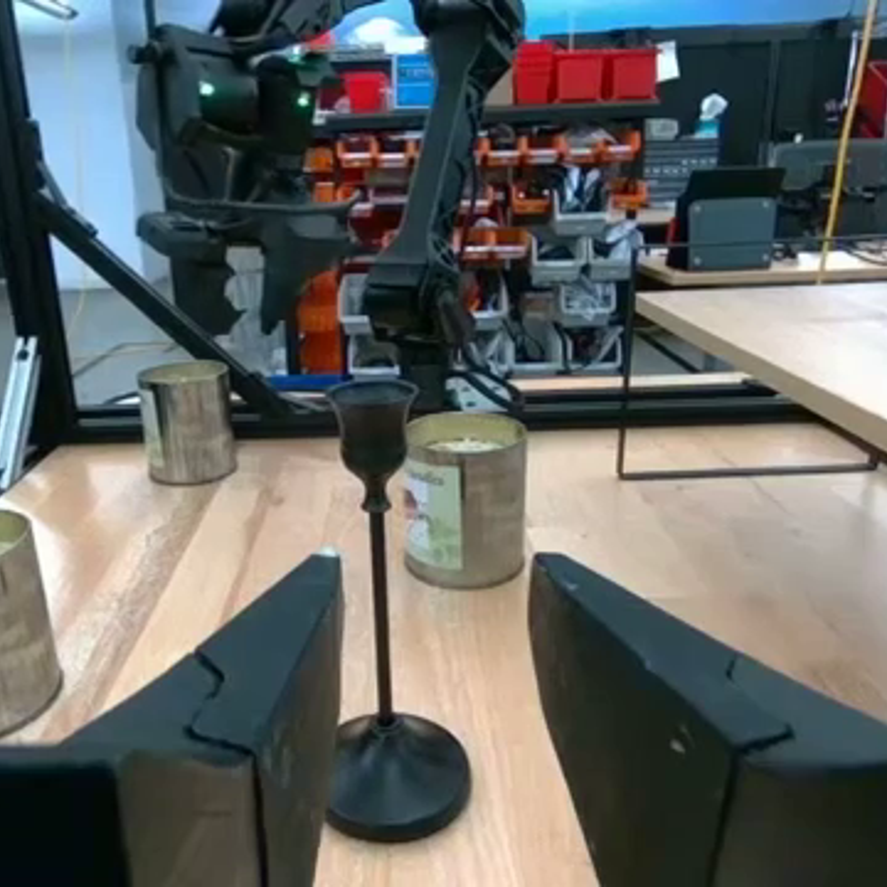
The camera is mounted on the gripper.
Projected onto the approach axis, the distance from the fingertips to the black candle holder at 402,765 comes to 161 mm.
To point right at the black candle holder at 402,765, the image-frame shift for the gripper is down.
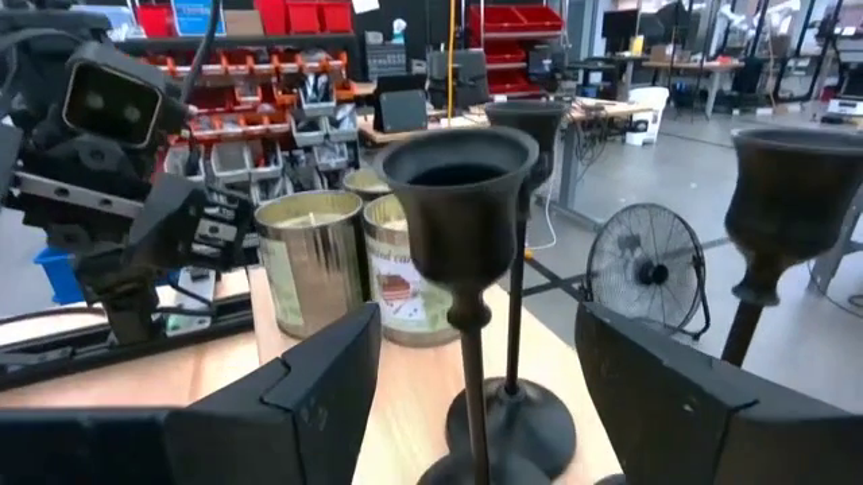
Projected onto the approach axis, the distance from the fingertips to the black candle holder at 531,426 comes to 75 mm.
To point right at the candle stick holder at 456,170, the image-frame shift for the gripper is up.
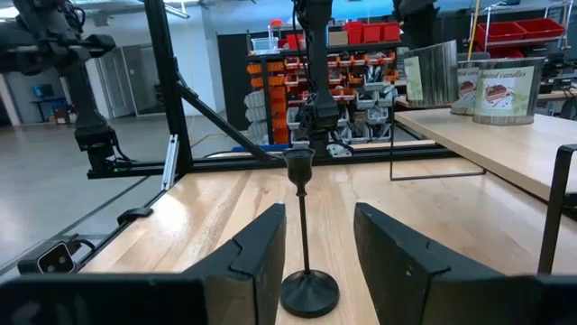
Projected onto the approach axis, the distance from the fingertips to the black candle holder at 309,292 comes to 153 mm.
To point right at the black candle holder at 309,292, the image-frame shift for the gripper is down.
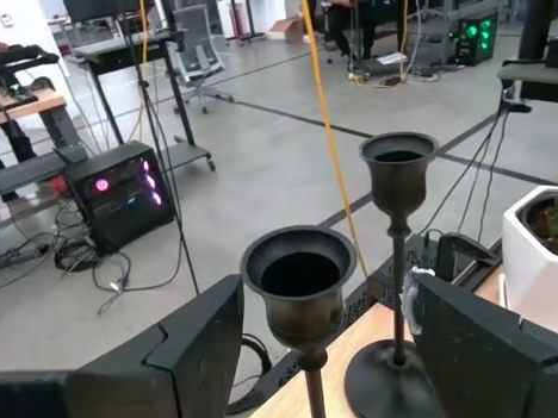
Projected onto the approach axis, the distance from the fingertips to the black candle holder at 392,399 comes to 80 mm.
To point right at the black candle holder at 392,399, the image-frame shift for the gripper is down.
